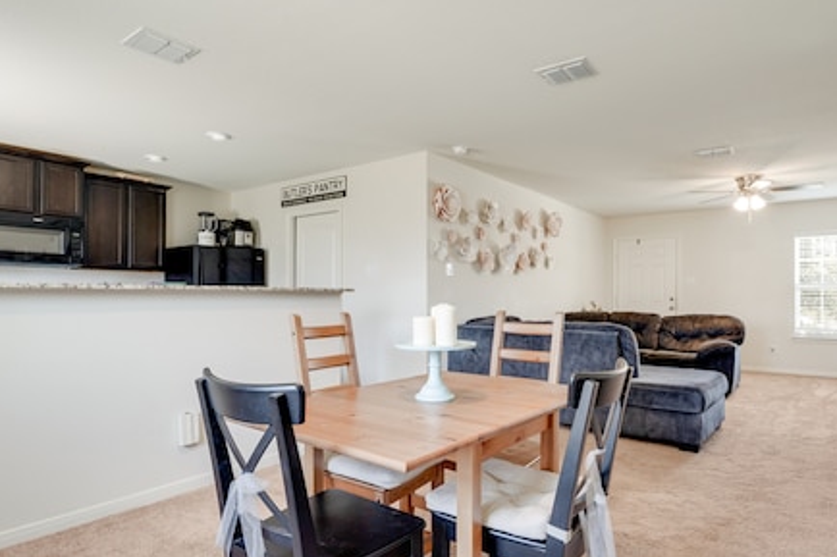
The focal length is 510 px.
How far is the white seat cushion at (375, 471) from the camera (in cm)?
180.0
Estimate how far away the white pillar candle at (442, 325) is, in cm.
182.7
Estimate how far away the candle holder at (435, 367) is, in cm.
188.1
